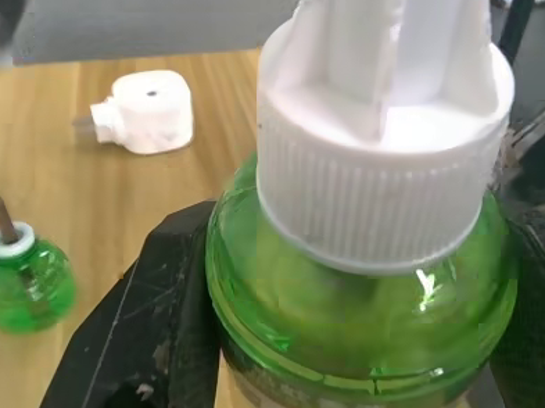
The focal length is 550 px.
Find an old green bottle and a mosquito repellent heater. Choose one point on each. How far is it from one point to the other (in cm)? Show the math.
Old green bottle: pixel (24, 276), depth ≈ 24.8 cm
Mosquito repellent heater: pixel (143, 111), depth ≈ 36.9 cm
Gap in the image plane ≈ 8.9 cm
Depth gap = 36.9 − 24.8 = 12.1 cm
Distance = √(gap in the image plane² + depth gap²) = √(8.9² + 12.1²) = 15.0 cm
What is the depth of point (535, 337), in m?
0.067
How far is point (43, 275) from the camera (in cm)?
25.4
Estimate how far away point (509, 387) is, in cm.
7.3
